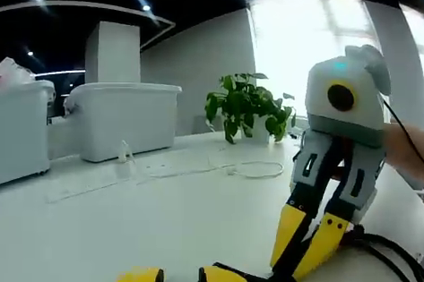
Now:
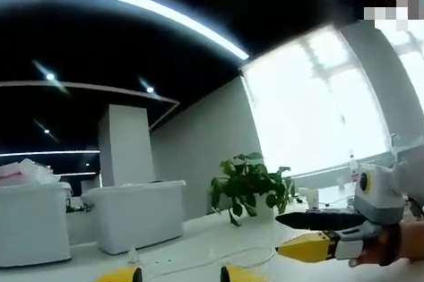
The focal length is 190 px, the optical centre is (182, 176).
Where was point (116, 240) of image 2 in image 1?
[102, 146]
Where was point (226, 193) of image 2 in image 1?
[223, 109]
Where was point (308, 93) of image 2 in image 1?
[316, 42]
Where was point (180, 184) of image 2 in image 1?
[176, 90]
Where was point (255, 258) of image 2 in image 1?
[263, 171]
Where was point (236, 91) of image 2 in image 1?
[239, 22]
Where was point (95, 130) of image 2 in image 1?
[82, 49]
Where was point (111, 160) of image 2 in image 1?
[97, 78]
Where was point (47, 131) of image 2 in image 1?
[30, 53]
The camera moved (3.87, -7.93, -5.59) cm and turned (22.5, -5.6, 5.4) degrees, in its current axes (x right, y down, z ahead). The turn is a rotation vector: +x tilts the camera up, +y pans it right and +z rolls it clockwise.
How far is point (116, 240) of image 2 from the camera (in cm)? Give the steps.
Same point in image 1: (102, 146)
Lens distortion: too large to triangulate
Estimated depth ≈ 61.0 cm
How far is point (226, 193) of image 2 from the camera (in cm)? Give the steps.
Same point in image 1: (223, 109)
Lens distortion: too large to triangulate
Estimated depth ≈ 89.0 cm
